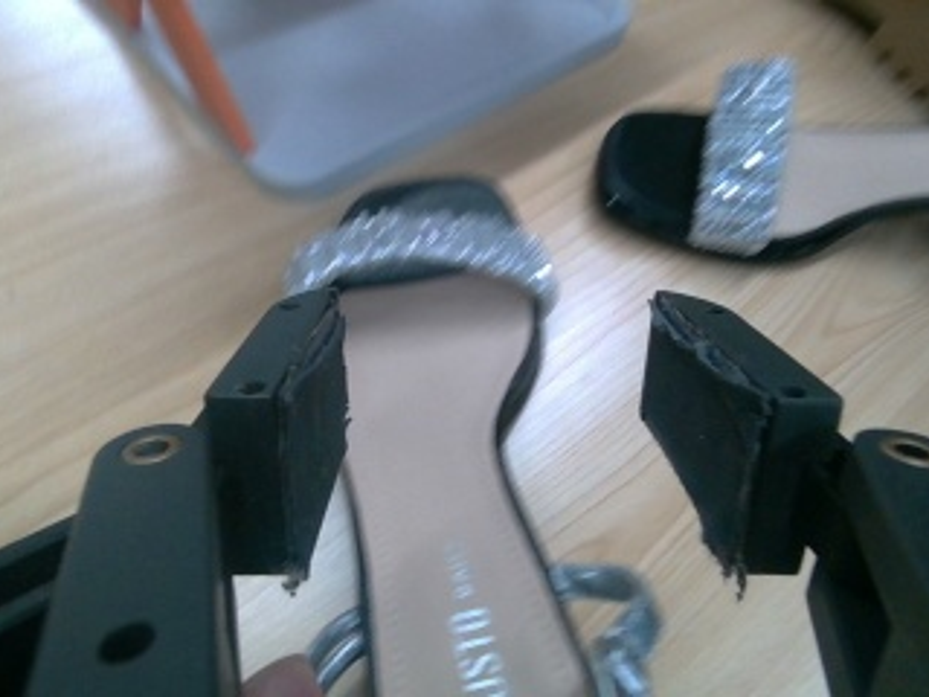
Operator: Suppose the photo is turned upside down. Does the glittery toe strap at pixel (747,123) end up nearer the bottom than the tan insole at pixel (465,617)?
Robot: yes
Operator: Moving from the doubled silver strap at pixel (582,582) to the glittery toe strap at pixel (747,123), does the horizontal pixel coordinate increase?
Robot: yes
Operator: Trimming the picture strip by strip from its top, does the glittery toe strap at pixel (747,123) survive longer than the doubled silver strap at pixel (582,582)?
Robot: no
Operator: Is this statement true or false: the glittery toe strap at pixel (747,123) is not to the left of the tan insole?
Robot: true
Operator: Which fits the blank to make this false, farther from or closer to: 'the tan insole is ___ the camera than the glittery toe strap at pixel (747,123)'?
Robot: farther from
Operator: If a background remover erased everything farther away than the nearer of the doubled silver strap at pixel (582,582) and the glittery toe strap at pixel (747,123), would the doubled silver strap at pixel (582,582) survive?
Robot: yes
